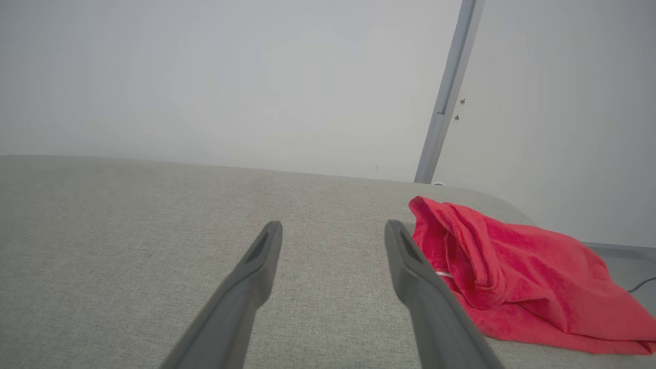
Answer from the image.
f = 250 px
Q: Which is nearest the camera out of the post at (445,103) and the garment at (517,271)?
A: garment
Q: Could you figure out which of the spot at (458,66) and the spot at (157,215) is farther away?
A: spot at (458,66)
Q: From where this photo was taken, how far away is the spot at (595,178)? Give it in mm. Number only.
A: 698
